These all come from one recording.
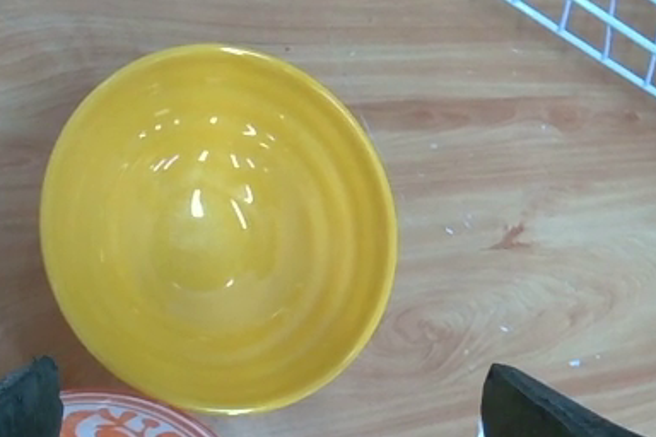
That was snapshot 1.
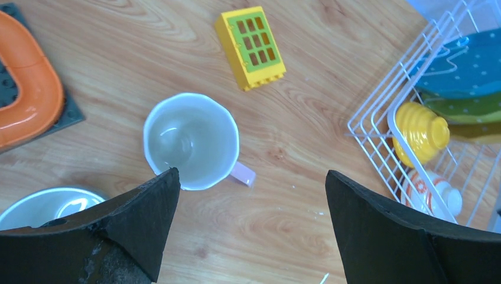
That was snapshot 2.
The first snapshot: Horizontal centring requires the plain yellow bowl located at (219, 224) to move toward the right.
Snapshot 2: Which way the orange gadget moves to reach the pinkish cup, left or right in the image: right.
